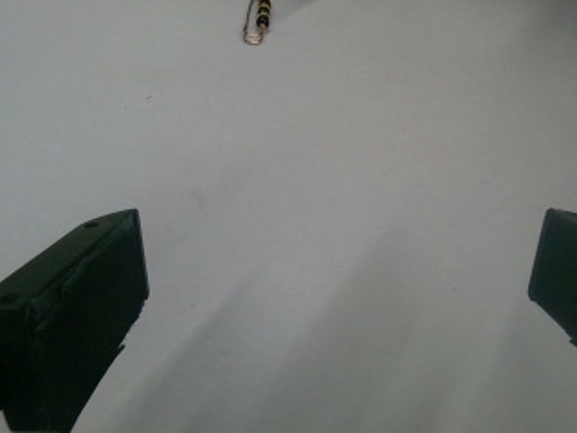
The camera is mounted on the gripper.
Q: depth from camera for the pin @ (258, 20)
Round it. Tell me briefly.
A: Roughly 22 centimeters.
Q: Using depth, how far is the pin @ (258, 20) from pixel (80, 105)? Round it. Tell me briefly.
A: That's roughly 11 centimeters.
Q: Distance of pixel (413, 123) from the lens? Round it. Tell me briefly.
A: The camera is 19 centimeters from pixel (413, 123).
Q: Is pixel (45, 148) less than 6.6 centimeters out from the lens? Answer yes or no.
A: no
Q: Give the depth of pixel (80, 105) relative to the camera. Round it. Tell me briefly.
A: 18 centimeters from the camera.
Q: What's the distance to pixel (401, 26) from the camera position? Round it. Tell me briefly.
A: 24 centimeters.
